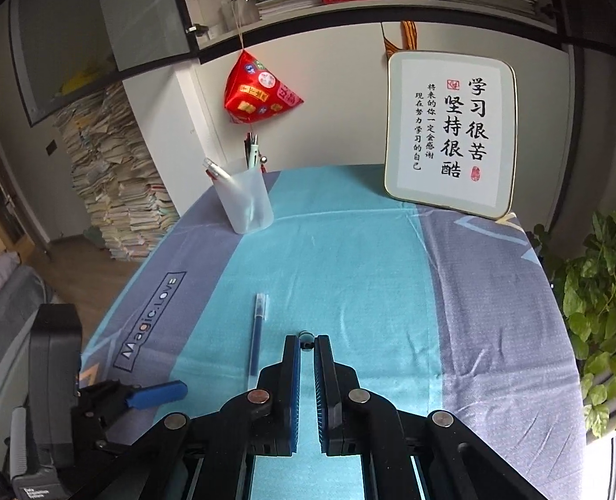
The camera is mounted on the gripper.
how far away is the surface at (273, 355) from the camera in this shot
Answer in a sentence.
The estimated depth of the surface at (273, 355) from the camera is 231 millimetres.
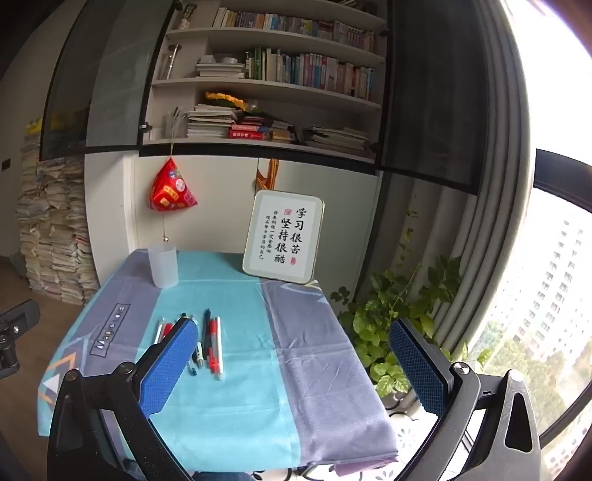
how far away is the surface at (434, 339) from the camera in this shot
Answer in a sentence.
The estimated depth of the surface at (434, 339) from the camera is 644 millimetres.
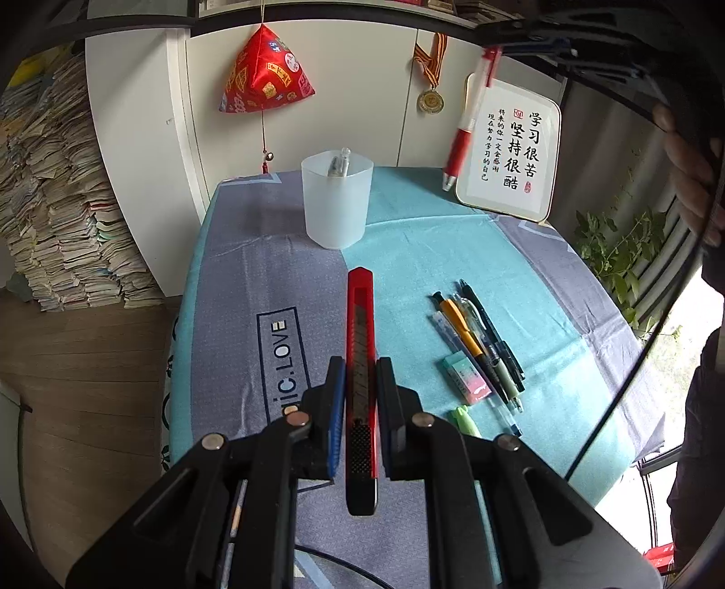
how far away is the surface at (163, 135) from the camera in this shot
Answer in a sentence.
The estimated depth of the surface at (163, 135) from the camera is 413 millimetres.
